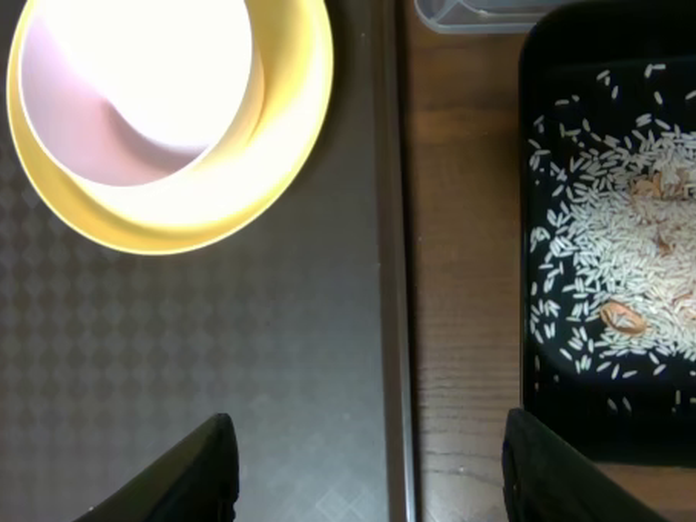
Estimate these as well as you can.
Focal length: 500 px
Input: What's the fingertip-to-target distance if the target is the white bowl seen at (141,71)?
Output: Estimated at 263mm.
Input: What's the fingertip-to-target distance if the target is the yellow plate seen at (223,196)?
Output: Estimated at 202mm.
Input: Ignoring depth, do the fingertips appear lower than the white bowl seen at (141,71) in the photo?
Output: Yes.
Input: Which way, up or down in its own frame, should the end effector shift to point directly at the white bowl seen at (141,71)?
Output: It's up in the gripper's frame.
